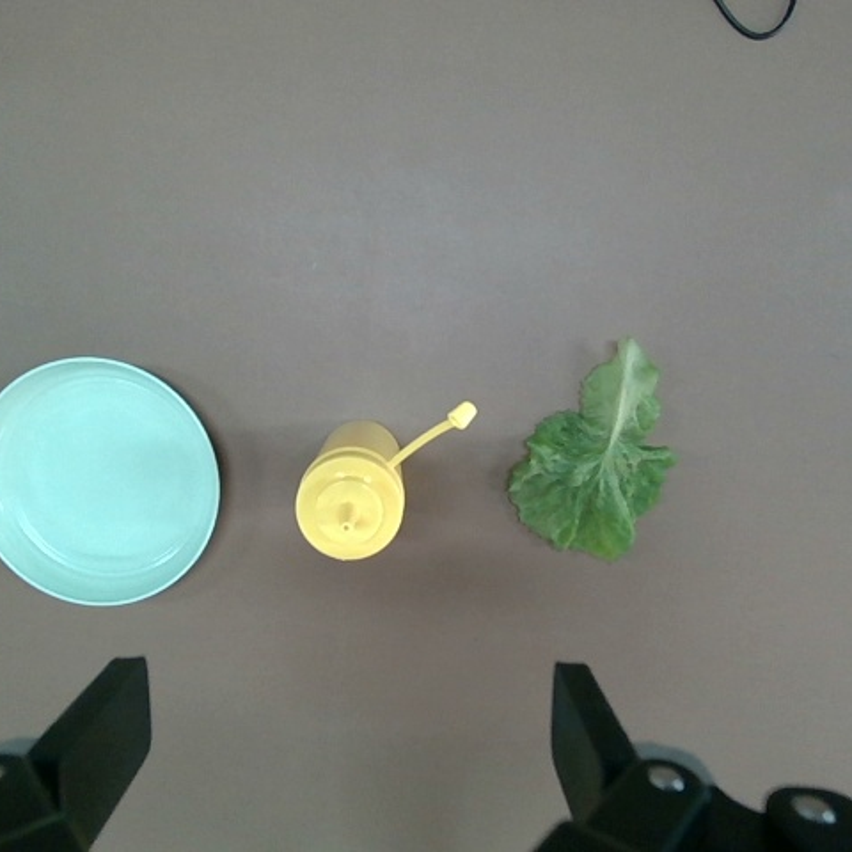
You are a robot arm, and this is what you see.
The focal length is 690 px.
Input: How far off is the leaf at pixel (597, 464) from whoever took this picture? [centimeters]
Output: I'd say 53.4cm.
